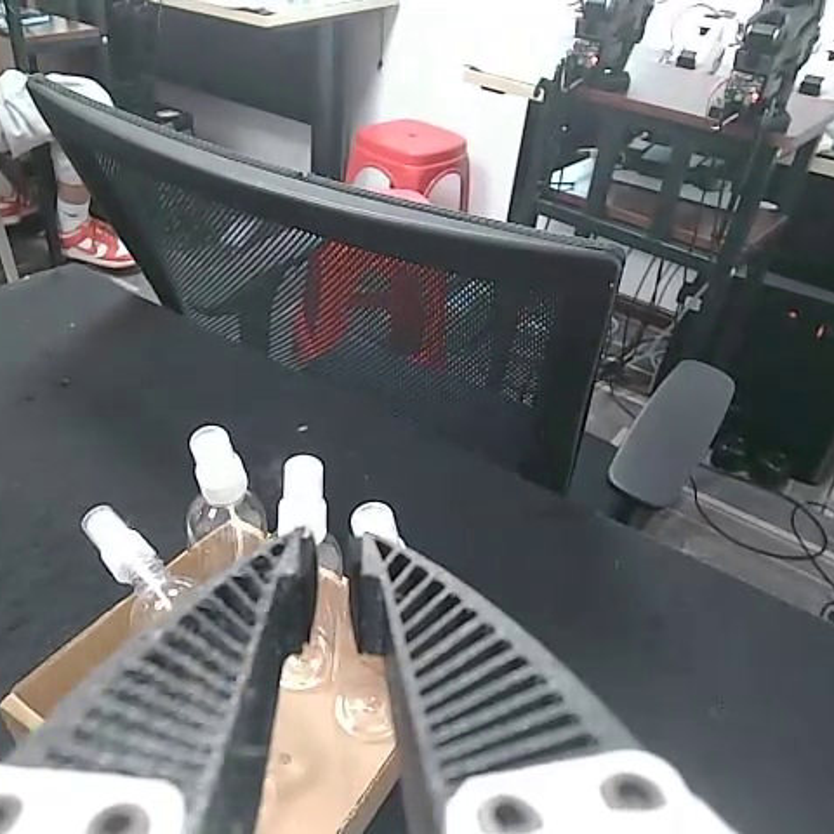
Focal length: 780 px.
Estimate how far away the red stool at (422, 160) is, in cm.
186.7
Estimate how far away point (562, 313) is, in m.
0.438
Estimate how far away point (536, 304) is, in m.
0.439
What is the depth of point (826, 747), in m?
0.395
